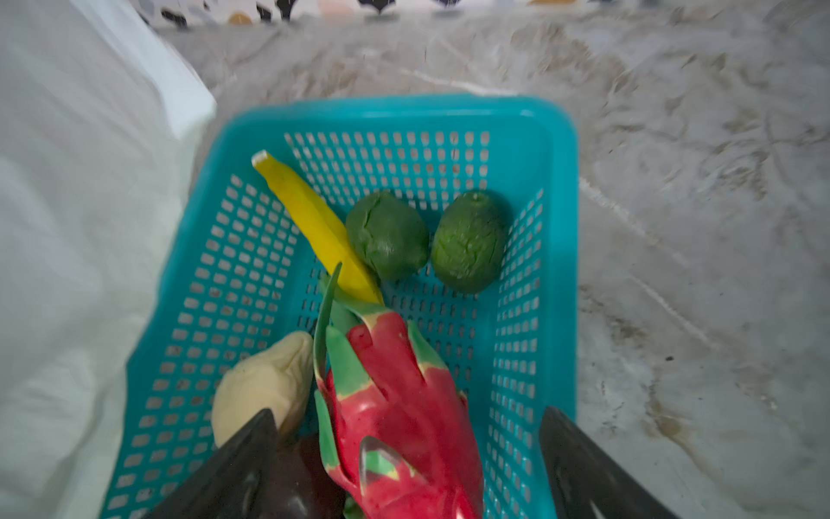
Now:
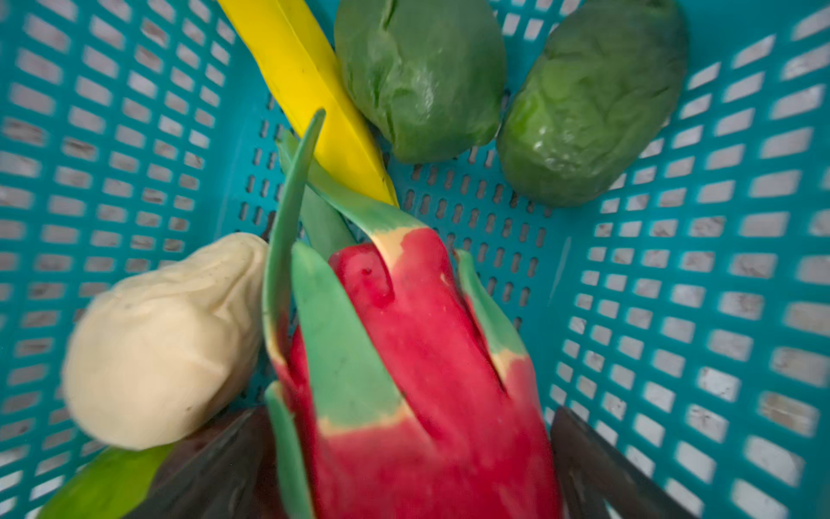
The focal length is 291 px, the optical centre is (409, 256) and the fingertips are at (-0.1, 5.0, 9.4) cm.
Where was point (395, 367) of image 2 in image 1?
[369, 369]
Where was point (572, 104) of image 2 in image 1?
[451, 245]
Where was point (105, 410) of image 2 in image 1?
[230, 429]
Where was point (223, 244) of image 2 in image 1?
[288, 337]
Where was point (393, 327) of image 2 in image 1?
[370, 355]
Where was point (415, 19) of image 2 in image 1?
[376, 222]
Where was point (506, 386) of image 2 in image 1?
[425, 378]
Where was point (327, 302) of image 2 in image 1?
[341, 348]
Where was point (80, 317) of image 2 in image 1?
[218, 384]
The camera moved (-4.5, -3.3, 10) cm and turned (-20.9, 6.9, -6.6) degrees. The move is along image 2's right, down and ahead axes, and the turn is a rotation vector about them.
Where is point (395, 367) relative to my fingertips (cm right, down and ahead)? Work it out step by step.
Match in image 1: (369, 369)
Lens distortion: small, but non-square pixels can throw off triangulation
Depth ≈ 7.5 cm
Right of the camera ≈ -0.4 cm
Down from the camera ≈ 2.7 cm
From the fingertips = (right, down, depth) - fingertips = (-0.4, 2.7, 7.5) - (-0.1, 5.0, 9.4) = (-0.3, -2.3, -1.9) cm
Between the fingers? no
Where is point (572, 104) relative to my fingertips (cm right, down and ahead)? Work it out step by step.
Match in image 1: (451, 245)
Lens distortion: small
With the camera's turn undone = (451, 245) rotated by (20.9, -6.9, 6.6) degrees = (425, 136)
Disparity in x = 425 - 572 = -147 px
Pixels from centre = 425 - 409 = 16 px
Depth = (focal length × move right - pixels from centre × move ahead) / disparity = (291 × (-4.5) - 16 × 10) / (-147) = (-1309.5 - 160) / (-147) = -1469.5 / (-147) = 10.0 cm
Right of the camera ≈ 5.6 cm
Down from the camera ≈ -4.9 cm
From the fingertips = (right, down, depth) - fingertips = (5.6, -4.9, 10.0) - (-0.1, 5.0, 9.4) = (5.7, -9.9, 0.6) cm
Between the fingers? no
